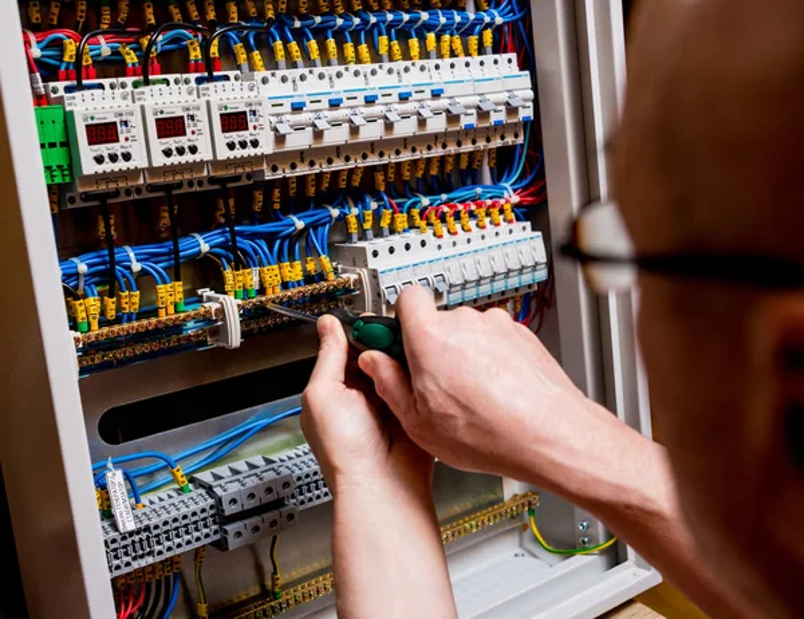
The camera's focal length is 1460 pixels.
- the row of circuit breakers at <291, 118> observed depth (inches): 53.9
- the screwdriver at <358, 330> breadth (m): 0.027
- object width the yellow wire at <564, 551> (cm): 0.4
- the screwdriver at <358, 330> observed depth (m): 1.182
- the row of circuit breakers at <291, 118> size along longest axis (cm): 43.7
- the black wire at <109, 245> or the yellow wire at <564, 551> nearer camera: black wire
